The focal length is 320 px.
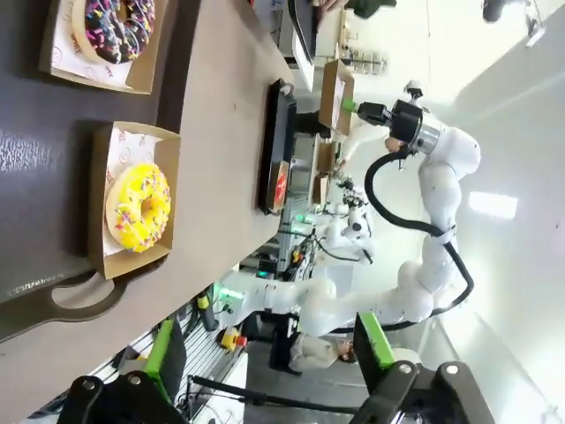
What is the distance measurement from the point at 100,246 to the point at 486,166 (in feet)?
12.690

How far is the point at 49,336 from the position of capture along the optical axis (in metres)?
0.232

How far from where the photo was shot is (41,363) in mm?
216

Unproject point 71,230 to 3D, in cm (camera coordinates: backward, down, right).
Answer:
(-25.9, 1.2, -19.2)

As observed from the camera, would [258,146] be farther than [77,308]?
Yes

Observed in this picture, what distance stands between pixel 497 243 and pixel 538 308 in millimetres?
1009

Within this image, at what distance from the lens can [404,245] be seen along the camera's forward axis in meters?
4.020

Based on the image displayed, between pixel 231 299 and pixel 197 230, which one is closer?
pixel 197 230

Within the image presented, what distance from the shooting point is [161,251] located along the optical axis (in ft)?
1.247

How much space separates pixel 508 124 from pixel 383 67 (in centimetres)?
188.5

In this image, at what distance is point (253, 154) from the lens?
81.6 cm

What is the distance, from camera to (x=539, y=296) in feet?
5.992

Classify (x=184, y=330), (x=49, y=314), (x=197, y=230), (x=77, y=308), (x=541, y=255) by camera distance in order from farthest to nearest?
(x=541, y=255)
(x=184, y=330)
(x=197, y=230)
(x=77, y=308)
(x=49, y=314)

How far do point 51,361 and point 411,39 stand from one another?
15.371 ft

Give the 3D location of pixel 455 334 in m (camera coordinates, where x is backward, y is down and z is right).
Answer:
(-3.114, 1.328, 2.054)

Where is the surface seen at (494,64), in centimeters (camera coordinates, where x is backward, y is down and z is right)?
(-289.6, -185.5, 262.0)

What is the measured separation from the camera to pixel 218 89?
1.806 ft

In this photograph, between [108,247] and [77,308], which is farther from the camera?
[108,247]

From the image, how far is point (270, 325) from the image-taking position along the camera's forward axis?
11.306 ft

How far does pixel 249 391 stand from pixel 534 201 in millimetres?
2731

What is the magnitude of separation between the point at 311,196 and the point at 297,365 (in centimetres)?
183.5

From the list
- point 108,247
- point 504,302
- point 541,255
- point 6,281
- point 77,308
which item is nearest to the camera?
point 6,281

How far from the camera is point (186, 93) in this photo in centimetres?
44.2
